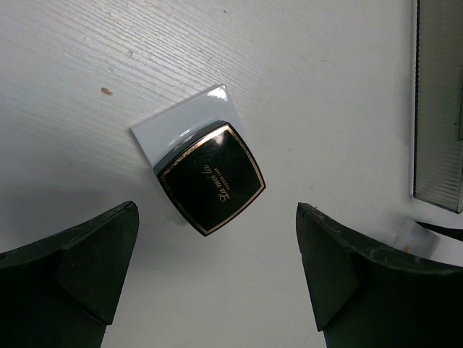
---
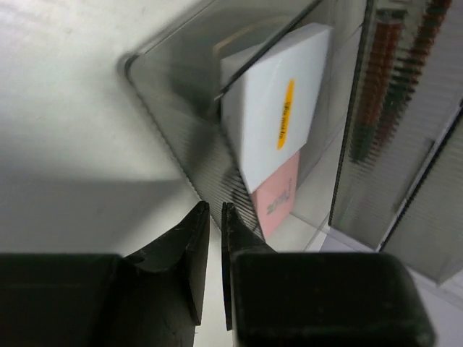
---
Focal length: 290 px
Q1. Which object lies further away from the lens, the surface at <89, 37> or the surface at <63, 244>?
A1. The surface at <63, 244> is farther.

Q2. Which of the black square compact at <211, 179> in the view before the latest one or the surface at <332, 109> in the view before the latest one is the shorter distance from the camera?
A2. The closer one is the black square compact at <211, 179> in the view before the latest one.

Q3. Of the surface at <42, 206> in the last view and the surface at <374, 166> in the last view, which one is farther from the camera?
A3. That would be the surface at <374, 166> in the last view.

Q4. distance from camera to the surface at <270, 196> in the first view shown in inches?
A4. I'd estimate 10.3 inches.

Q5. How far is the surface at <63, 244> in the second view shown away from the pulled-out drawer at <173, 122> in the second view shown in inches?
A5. I get 2.9 inches.

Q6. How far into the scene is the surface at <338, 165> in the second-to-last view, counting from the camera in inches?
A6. 11.3 inches from the camera.

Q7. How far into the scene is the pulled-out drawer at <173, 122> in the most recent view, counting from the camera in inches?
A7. About 4.9 inches from the camera.

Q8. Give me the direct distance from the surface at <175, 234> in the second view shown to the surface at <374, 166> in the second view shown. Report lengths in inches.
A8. ~5.7 inches

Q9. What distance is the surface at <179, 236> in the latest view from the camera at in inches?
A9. It's 3.8 inches away.

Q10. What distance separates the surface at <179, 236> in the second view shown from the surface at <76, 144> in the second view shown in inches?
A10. My estimate is 2.2 inches.

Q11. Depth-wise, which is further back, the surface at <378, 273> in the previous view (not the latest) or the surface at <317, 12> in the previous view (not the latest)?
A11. The surface at <317, 12> in the previous view (not the latest) sits farther back.

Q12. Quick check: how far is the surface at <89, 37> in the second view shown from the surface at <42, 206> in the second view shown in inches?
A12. roughly 2.6 inches

